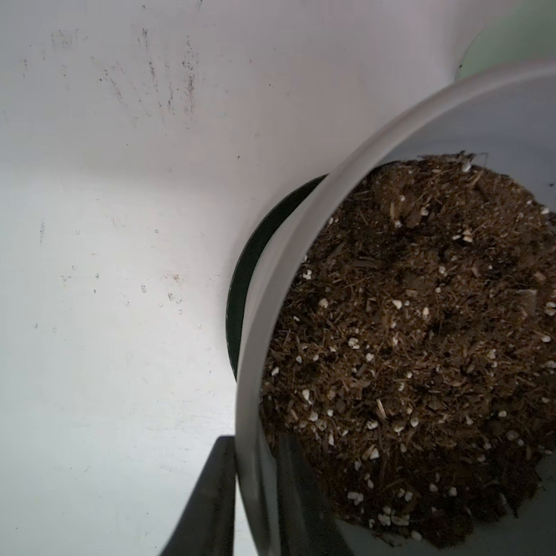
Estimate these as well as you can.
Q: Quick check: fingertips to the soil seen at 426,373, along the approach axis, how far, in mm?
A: That'd be 45 mm.
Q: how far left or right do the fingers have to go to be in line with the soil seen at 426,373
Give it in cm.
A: Looks like 7.6 cm right.
